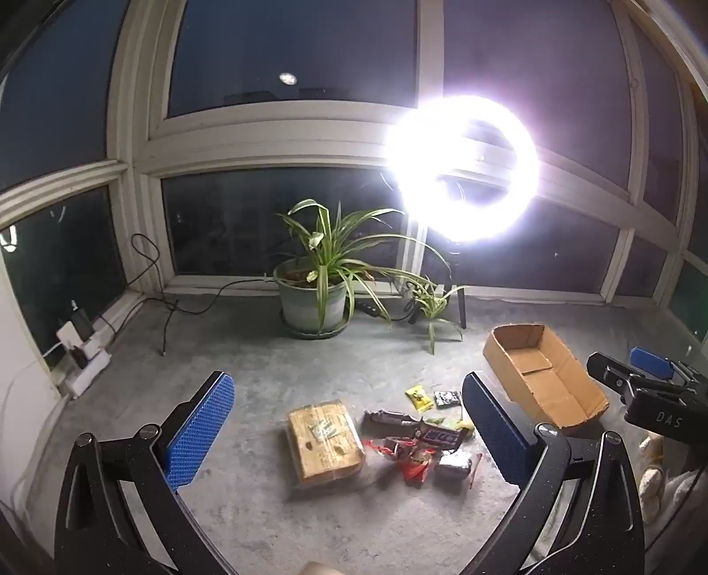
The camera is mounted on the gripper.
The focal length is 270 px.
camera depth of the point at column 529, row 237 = 65.7 cm.
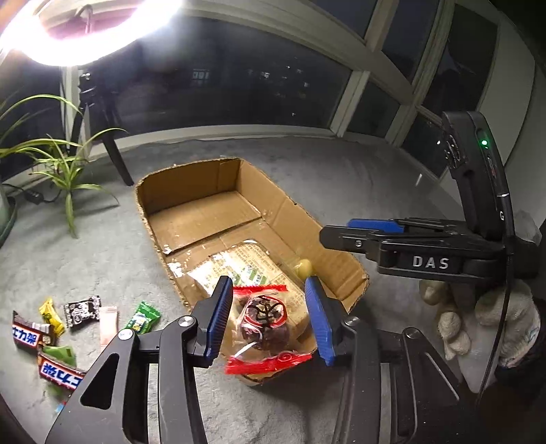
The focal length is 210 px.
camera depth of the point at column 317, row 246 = 25.7 cm.
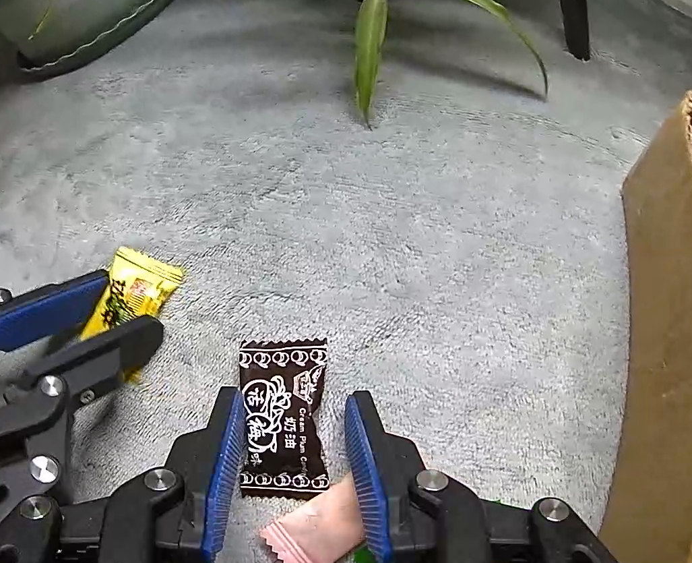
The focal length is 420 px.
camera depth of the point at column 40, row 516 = 5.3 cm.
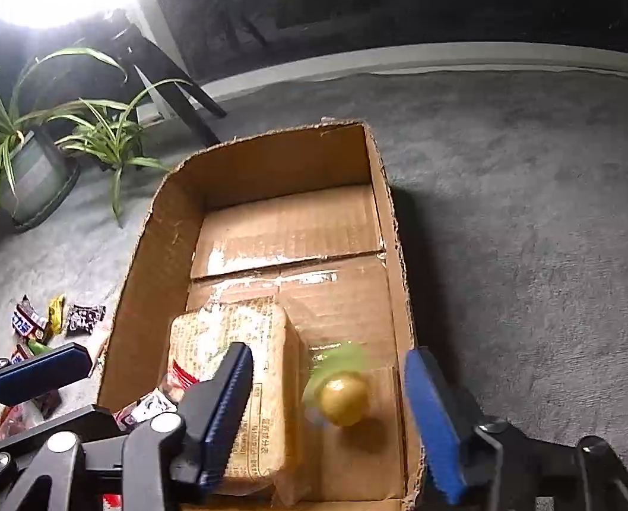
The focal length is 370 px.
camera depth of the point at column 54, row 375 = 13.2 cm.
